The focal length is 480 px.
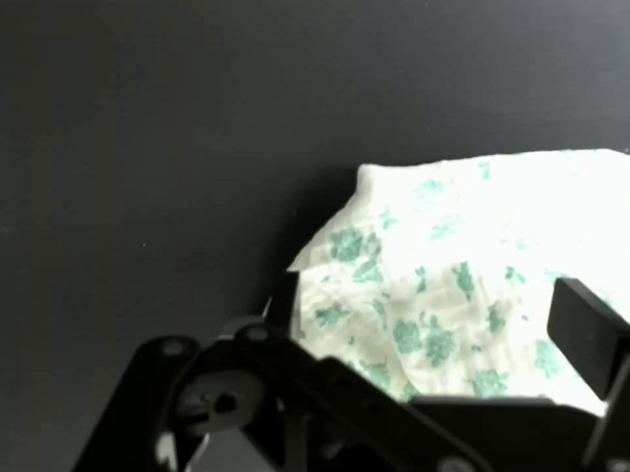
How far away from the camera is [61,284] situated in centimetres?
22.7

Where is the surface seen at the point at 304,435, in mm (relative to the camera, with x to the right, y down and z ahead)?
(-2, 40, 97)

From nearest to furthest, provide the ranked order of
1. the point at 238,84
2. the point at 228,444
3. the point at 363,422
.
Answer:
the point at 363,422, the point at 238,84, the point at 228,444

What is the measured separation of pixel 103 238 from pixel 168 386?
0.139 m

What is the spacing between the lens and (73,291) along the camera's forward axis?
22.7cm

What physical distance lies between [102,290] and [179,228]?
0.050 meters

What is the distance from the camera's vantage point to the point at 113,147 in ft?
0.663

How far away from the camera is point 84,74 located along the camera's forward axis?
19.4cm

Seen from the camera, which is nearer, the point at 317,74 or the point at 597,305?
the point at 597,305

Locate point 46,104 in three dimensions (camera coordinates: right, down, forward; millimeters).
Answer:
(-108, -53, 199)

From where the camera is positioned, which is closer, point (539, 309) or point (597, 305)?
point (597, 305)

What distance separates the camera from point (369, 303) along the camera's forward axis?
0.176 m

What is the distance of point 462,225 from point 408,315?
3.9 centimetres

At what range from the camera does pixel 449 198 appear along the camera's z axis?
180 millimetres

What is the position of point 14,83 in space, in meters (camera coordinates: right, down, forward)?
(-0.119, -0.061, 0.198)

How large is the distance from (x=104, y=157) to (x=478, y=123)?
0.152 meters

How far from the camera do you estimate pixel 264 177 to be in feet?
0.653

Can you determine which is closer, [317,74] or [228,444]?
[317,74]

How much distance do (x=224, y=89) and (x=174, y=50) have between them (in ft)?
0.076

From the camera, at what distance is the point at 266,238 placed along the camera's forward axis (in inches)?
8.19

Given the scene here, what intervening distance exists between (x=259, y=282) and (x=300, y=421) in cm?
12.5

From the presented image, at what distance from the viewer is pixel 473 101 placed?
180 mm

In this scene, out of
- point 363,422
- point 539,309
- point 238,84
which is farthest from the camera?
point 238,84
